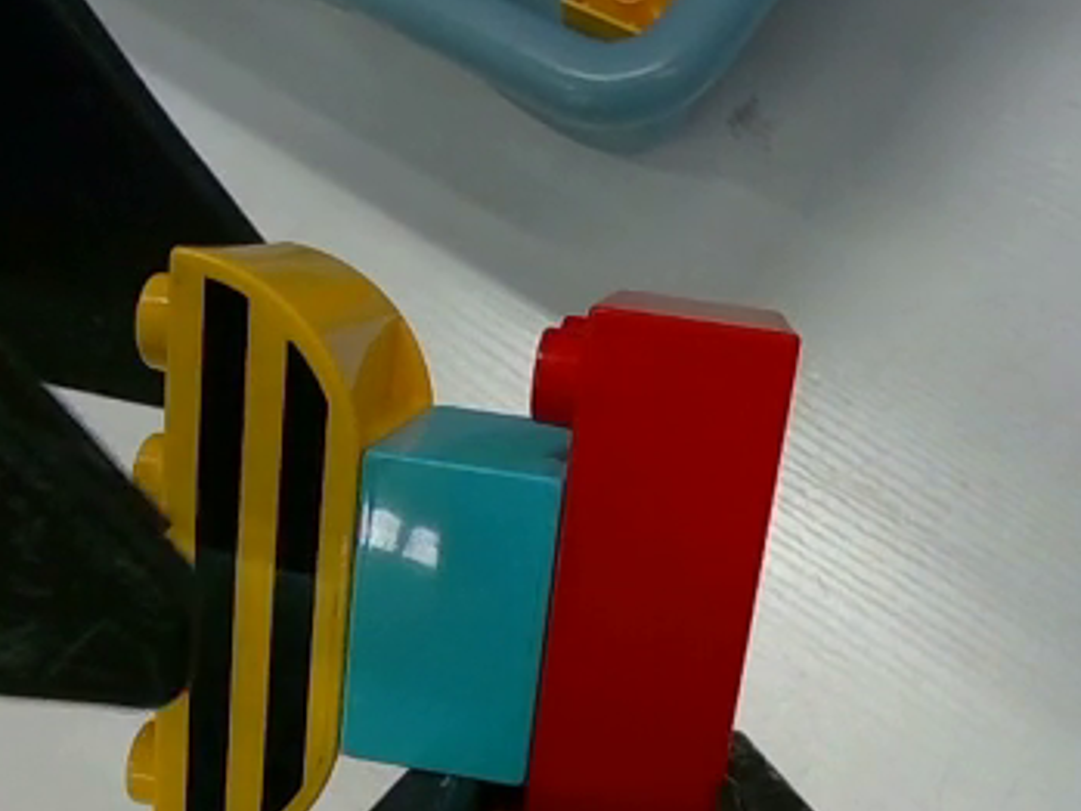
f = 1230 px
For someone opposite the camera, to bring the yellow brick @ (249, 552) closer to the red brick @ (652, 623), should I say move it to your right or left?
Left.
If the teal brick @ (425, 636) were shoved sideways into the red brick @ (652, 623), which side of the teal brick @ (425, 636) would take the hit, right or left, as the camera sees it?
Right.
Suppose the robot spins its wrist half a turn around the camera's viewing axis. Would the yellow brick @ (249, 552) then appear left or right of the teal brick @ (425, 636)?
Right.
